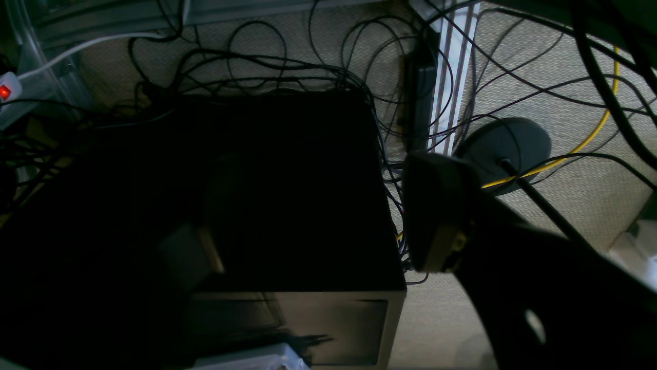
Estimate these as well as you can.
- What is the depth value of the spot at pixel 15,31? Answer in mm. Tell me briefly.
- Somewhere near 494 millimeters.
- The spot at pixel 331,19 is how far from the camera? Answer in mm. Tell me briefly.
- Estimated at 540 millimeters.
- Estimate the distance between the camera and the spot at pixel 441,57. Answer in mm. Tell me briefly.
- Roughly 537 millimeters from the viewpoint.
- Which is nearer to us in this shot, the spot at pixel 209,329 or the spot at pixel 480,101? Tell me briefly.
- Going with the spot at pixel 209,329.
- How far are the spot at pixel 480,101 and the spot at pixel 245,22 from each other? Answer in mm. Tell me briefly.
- 541 millimeters
